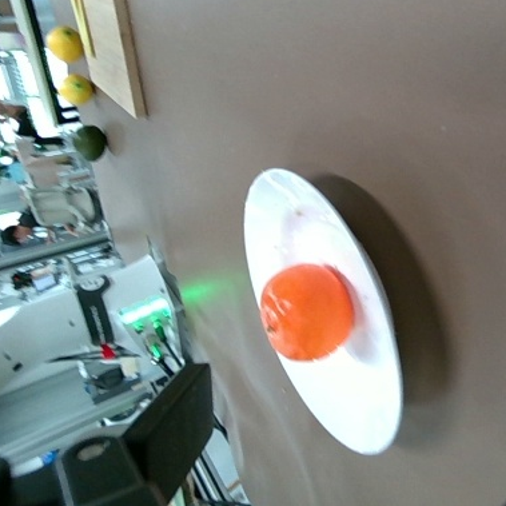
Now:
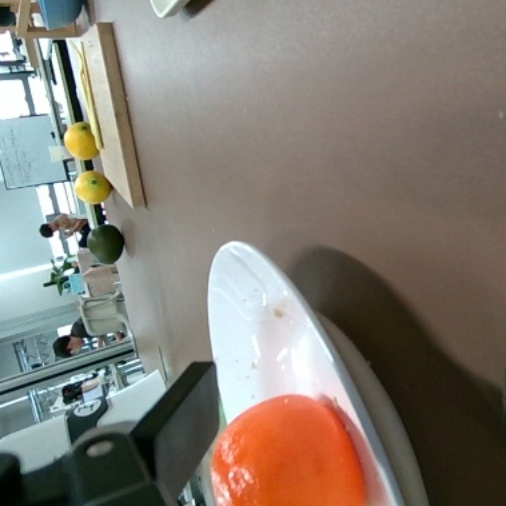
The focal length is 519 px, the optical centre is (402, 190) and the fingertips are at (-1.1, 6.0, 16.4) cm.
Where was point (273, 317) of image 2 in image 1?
[294, 215]
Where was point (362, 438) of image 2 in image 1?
[353, 287]
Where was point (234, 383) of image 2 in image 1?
[259, 258]
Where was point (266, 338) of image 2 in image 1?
[287, 229]
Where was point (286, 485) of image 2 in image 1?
[311, 310]
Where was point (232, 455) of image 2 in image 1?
[278, 294]
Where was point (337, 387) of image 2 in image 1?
[338, 258]
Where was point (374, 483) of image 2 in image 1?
[359, 313]
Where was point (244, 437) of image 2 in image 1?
[284, 284]
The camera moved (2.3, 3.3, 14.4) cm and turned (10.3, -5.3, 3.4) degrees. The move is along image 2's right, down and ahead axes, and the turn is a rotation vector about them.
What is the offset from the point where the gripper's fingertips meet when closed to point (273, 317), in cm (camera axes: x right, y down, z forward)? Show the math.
Same point in image 1: (294, 215)
Lens distortion: small
Corrected for the turn = (294, 215) rotated by (-10.3, 5.3, -3.4) degrees = (346, 314)
Shift in x = 346 - 273 = 73 px
Pixels from centre = 346 - 402 = -56 px
Depth = (focal length · move right - pixels from centre · move ahead) / shift = (519 · 2.3 - (-56) · 14.4) / 73 = (1193.7 - (-806.4)) / 73 = 2000.1 / 73 = 27.4 cm
Right of the camera = (x - centre x) · depth / focal length = (273 - 402) · 27.4 / 519 = -6.8 cm
Down from the camera = (y - centre y) · depth / focal length = (317 - 190) · 27.4 / 519 = 6.7 cm
Offset = (right, down, depth) - fingertips = (-6.8, 6.7, 27.4) - (-1.1, 6.0, 16.4) = (-5.7, 0.7, 11.0) cm
Between the fingers? no
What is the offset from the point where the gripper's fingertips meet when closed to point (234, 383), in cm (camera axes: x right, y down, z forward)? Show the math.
Same point in image 1: (259, 258)
Lens distortion: small
Corrected for the turn = (259, 258) rotated by (-10.3, 5.3, -3.4) degrees = (312, 361)
Shift in x = 312 - 234 = 78 px
Pixels from centre = 312 - 402 = -90 px
Depth = (focal length · move right - pixels from centre · move ahead) / shift = (519 · 2.3 - (-90) · 14.4) / 78 = (1193.7 - (-1296)) / 78 = 2489.7 / 78 = 31.9 cm
Right of the camera ≈ -10.4 cm
Down from the camera ≈ 12.0 cm
Offset = (right, down, depth) - fingertips = (-10.4, 12.0, 31.9) - (-1.1, 6.0, 16.4) = (-9.3, 6.0, 15.5) cm
Between the fingers? no
